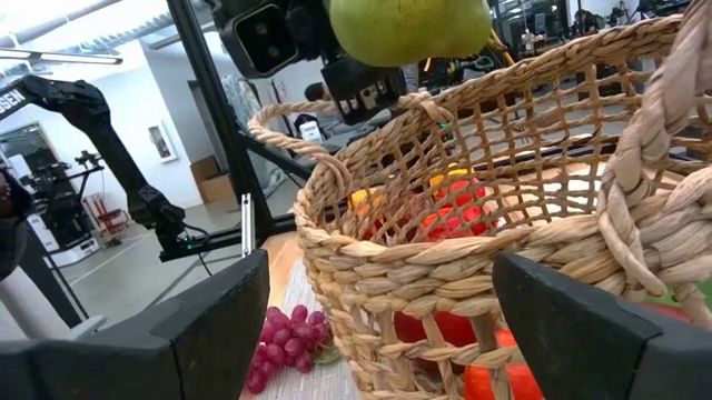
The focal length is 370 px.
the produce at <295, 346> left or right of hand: left
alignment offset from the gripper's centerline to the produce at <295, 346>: 0.074 m left and 0.221 m down
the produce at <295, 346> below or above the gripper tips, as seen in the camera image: below
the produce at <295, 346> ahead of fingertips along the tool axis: 0.210 m
